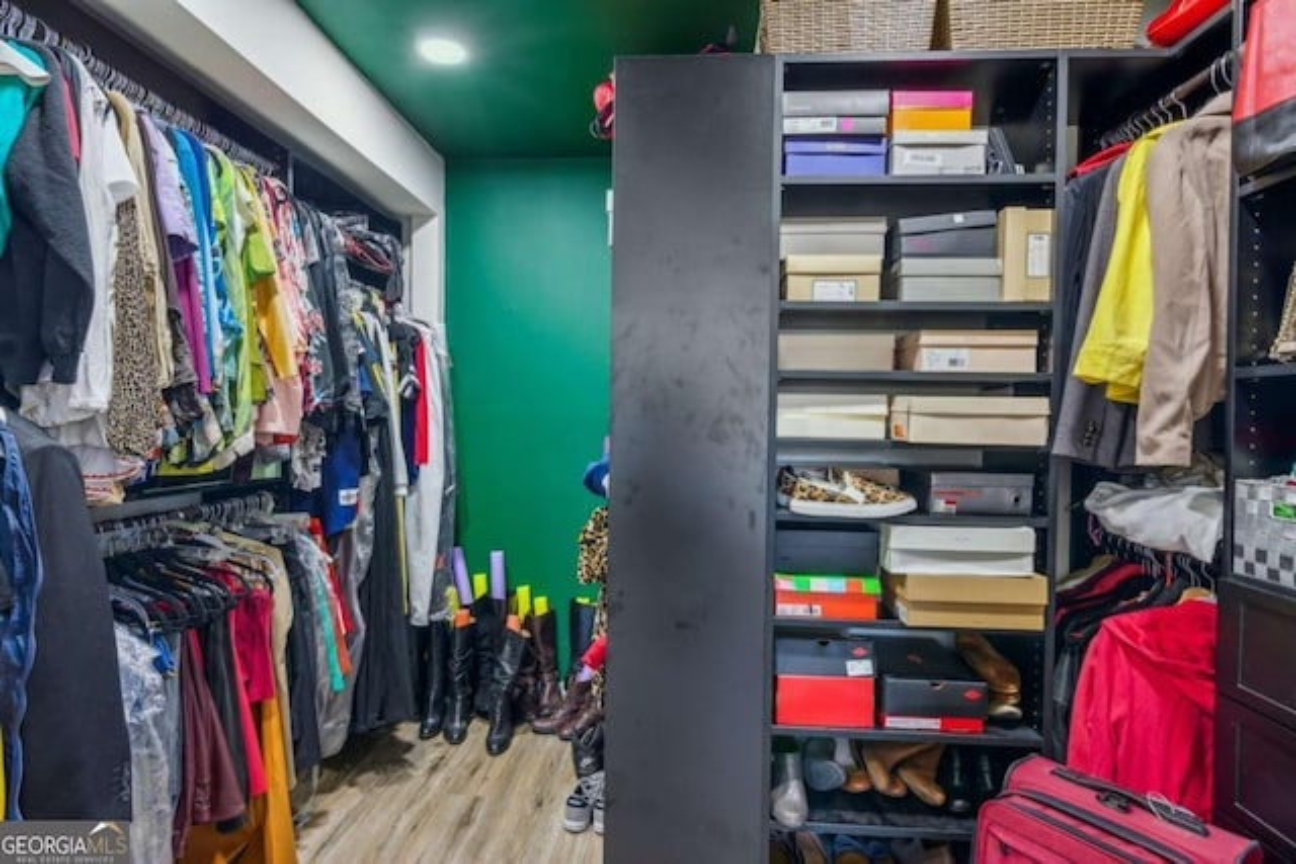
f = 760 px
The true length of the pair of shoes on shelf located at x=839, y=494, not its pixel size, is 0.9 ft.
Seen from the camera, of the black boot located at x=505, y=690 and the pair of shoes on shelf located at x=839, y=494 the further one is the black boot.
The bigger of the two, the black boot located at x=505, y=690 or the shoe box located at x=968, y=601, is the black boot.
